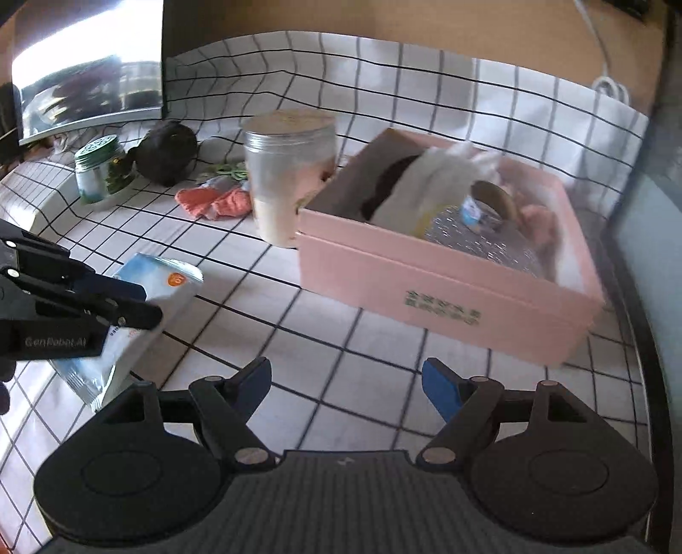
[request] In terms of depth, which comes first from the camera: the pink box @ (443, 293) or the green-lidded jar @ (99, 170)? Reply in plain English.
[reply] Weighing the pink box @ (443, 293) against the green-lidded jar @ (99, 170) for camera distance, the nearer is the pink box.
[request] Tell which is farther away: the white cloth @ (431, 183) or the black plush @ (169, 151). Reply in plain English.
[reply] Depth comparison of the white cloth @ (431, 183) and the black plush @ (169, 151): the farther is the black plush.
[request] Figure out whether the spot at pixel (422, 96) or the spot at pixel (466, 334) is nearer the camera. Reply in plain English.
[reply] Of the spot at pixel (466, 334) and the spot at pixel (422, 96), the lower depth value goes to the spot at pixel (466, 334).
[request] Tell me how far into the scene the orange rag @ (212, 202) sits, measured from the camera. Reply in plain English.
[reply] The distance between the lens and the orange rag @ (212, 202) is 11.1 inches.
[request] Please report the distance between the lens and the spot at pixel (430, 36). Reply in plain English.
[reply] The z-distance from the camera to the spot at pixel (430, 36) is 10.0 inches.
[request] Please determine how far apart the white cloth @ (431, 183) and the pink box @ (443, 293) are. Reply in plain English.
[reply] Between the white cloth @ (431, 183) and the pink box @ (443, 293), the distance is 4.5 inches.
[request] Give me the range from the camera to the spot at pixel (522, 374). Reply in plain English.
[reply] From the viewpoint of this photo, the spot at pixel (522, 374) is 7.6 inches away.
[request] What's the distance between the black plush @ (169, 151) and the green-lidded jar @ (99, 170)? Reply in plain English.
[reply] From the black plush @ (169, 151) to the green-lidded jar @ (99, 170) it is 3.8 inches.
